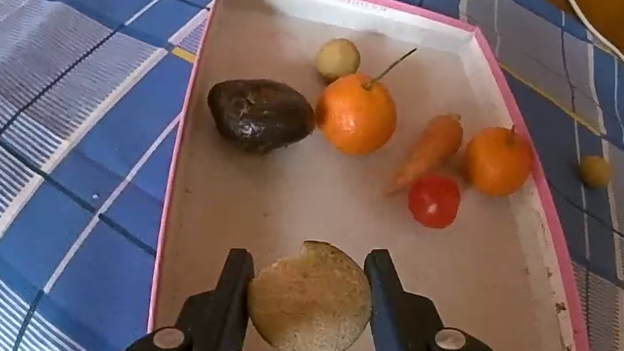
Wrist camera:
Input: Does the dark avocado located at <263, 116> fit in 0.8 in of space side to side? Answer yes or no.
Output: no
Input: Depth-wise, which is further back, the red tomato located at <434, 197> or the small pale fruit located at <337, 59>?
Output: small pale fruit
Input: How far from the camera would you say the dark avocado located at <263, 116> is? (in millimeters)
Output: 182
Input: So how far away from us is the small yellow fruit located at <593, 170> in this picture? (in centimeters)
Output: 26.1
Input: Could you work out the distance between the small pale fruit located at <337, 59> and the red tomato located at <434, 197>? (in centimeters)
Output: 9.7
